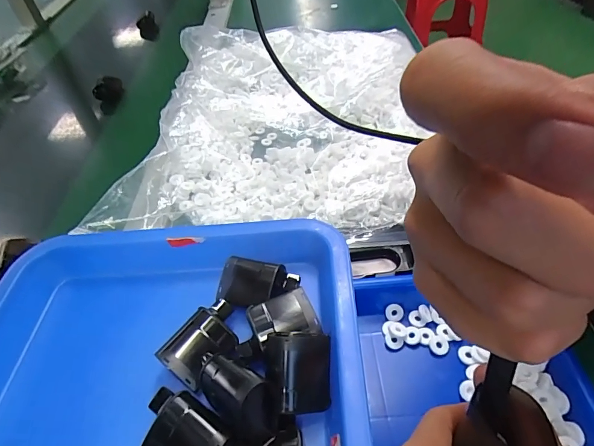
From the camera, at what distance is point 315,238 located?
28.7 centimetres

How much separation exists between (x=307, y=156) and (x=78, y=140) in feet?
2.726

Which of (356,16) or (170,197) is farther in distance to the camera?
(356,16)

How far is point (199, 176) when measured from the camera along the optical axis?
0.421 m

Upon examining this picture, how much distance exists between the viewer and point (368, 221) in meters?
0.367

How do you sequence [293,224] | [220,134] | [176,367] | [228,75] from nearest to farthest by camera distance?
[176,367]
[293,224]
[220,134]
[228,75]

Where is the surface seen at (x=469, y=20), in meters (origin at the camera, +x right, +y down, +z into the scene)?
(0.993, -1.163, 2.201)

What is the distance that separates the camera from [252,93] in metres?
0.559

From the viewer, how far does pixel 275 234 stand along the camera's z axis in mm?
295

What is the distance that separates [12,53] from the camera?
0.730 metres

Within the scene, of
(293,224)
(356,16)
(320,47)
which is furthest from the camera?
(356,16)

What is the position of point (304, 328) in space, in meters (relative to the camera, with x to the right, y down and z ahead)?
(0.005, 0.067, 0.242)

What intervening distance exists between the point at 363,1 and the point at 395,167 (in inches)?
23.55

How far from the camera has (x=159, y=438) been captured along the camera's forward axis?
0.209 metres

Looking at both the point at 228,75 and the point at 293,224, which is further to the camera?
the point at 228,75

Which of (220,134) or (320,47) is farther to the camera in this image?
(320,47)

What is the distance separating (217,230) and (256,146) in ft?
0.642

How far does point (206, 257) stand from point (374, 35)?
1.441ft

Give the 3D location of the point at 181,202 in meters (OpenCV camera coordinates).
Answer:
(-0.121, -0.021, 0.403)

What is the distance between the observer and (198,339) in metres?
0.243

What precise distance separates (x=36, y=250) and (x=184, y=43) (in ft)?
1.362

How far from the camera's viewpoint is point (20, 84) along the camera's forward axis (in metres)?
0.731

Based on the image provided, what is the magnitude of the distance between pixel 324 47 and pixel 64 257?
446mm
